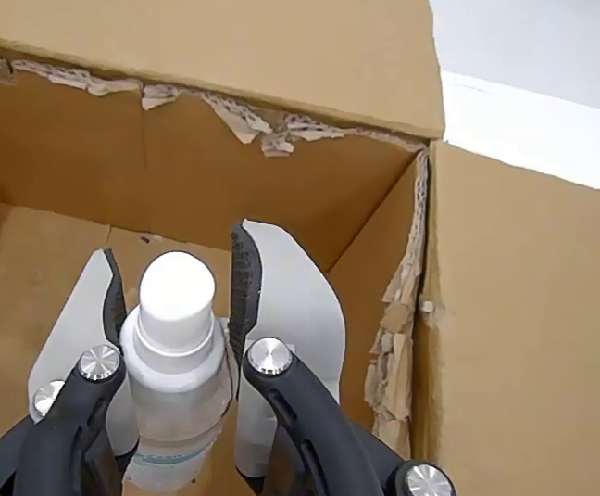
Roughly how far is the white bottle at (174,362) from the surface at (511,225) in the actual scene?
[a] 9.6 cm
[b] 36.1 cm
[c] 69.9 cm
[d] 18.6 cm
[d]

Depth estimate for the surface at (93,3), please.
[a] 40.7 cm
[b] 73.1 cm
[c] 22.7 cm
[c]

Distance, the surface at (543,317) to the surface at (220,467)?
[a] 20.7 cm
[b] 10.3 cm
[a]

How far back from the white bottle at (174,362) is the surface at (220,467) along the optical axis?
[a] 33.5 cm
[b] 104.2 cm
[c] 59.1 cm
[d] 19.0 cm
[d]

